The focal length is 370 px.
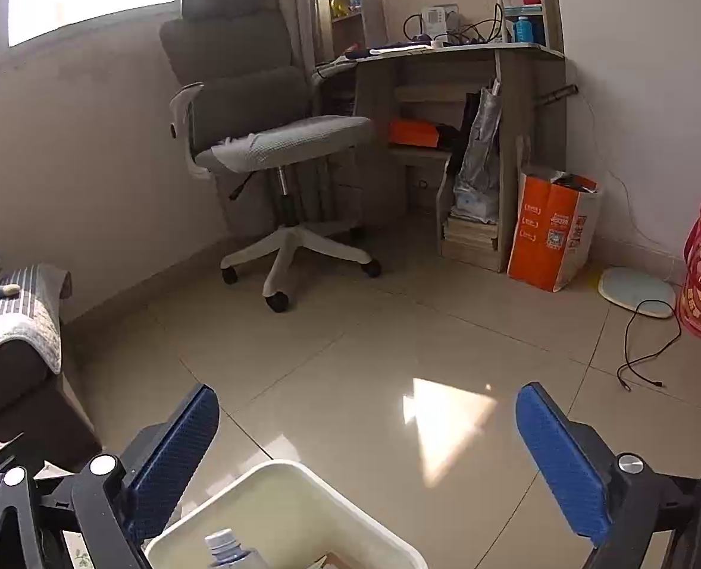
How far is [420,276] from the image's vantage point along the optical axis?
1167 millimetres

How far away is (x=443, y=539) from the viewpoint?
467 mm

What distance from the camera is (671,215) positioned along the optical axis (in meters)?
0.811

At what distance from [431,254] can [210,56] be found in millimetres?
1052

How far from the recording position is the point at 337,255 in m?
1.202

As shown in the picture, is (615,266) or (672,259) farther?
(615,266)

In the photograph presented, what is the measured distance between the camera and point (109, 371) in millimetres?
935

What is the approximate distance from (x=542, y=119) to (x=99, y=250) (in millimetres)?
1606

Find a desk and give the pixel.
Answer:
(452,58)

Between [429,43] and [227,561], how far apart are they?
1.223 m

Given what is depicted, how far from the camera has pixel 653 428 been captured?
519mm

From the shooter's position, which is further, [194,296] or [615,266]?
[194,296]

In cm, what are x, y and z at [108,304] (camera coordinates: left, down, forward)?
(90.9, 7.3, 115.9)

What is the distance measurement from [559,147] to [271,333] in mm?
1100

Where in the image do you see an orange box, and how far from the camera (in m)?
(554, 226), 0.901 m

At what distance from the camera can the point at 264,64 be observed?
1.131 meters

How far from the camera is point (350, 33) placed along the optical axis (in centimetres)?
141.2

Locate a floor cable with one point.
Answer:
(649, 338)

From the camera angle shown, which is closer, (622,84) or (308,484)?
(308,484)

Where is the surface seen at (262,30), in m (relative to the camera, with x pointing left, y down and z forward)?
(0.342, -0.944, 1.105)

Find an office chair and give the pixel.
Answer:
(274, 153)
